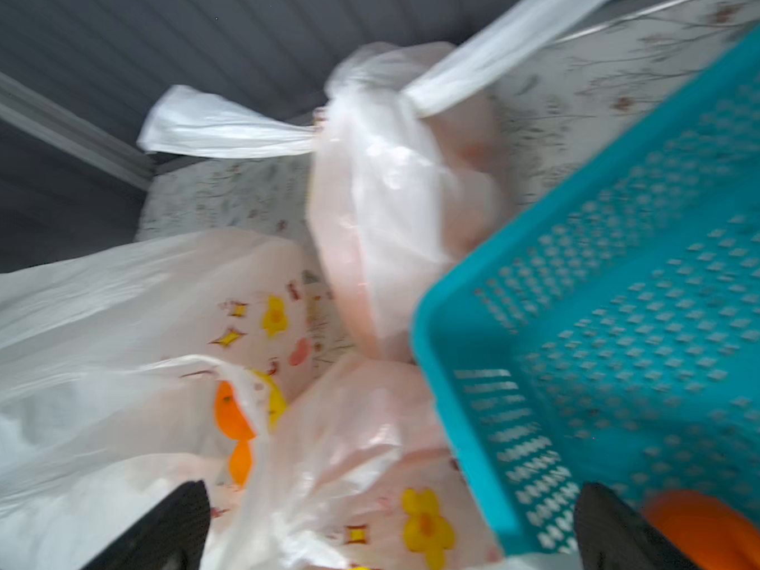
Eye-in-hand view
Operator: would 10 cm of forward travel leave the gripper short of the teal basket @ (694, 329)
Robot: Yes
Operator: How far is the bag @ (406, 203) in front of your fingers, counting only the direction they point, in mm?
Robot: Approximately 183 mm.
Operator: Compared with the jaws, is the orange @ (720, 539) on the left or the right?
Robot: Going by the photo, right.
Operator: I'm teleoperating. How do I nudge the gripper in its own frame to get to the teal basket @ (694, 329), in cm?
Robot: It's 20.3 cm to the right, 5.0 cm down and 15.8 cm forward in the gripper's frame.
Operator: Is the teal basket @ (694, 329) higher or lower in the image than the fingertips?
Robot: The teal basket @ (694, 329) is higher in the image.
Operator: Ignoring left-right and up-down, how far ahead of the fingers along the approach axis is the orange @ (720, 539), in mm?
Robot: That'd be 50 mm.
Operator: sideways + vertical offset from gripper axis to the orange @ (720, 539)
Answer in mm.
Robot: To line the gripper up with the orange @ (720, 539) in its own frame, it should move 155 mm to the right and 93 mm down.
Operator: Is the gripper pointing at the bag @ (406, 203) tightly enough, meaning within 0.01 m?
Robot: No
